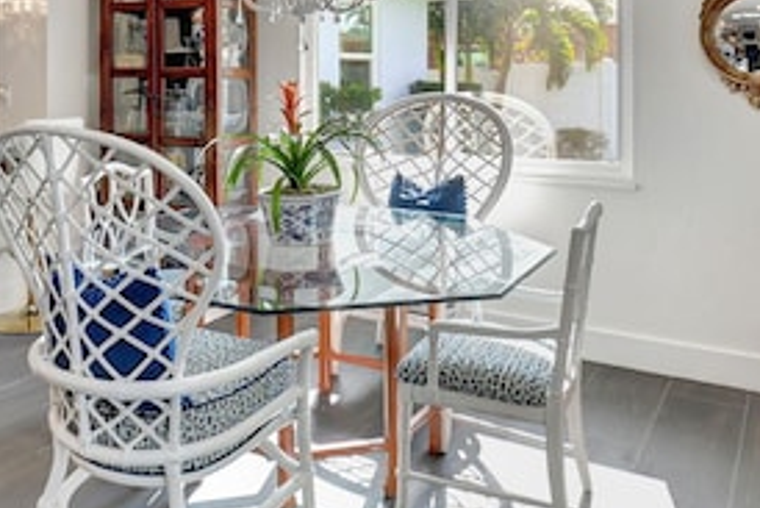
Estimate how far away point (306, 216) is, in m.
2.863
